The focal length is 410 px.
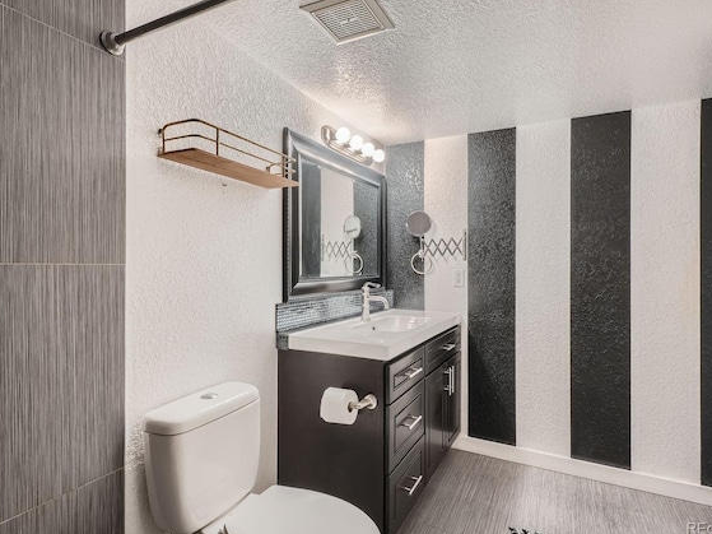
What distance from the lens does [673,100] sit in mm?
2259

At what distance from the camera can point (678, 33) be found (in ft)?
5.41

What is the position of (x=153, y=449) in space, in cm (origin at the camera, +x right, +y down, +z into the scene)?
(-63, 56, 129)

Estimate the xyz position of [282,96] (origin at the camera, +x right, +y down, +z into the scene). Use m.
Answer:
(-0.37, -0.85, 2.08)

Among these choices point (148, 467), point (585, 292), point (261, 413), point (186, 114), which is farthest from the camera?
point (585, 292)

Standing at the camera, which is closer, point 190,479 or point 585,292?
point 190,479

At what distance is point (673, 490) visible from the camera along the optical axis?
7.57 feet

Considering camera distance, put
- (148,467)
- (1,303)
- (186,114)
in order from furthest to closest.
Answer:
(186,114) > (148,467) > (1,303)

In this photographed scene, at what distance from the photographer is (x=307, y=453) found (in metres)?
1.93

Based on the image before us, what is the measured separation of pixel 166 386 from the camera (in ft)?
4.83

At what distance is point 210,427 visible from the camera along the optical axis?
54.7 inches

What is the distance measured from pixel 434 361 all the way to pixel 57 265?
6.01 feet

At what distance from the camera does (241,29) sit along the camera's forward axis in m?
1.66

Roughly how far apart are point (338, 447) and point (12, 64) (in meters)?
1.73

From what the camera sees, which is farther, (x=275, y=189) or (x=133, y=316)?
(x=275, y=189)

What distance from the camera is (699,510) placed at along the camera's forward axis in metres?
2.19

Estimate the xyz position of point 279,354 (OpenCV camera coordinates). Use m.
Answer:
(-0.37, 0.43, 2.04)

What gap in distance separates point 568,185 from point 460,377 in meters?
1.44

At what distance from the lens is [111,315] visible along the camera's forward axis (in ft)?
4.20

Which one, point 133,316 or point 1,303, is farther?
point 133,316

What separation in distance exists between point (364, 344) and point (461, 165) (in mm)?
1683

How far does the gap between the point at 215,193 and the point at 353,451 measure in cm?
125

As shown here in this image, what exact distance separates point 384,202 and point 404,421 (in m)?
1.68
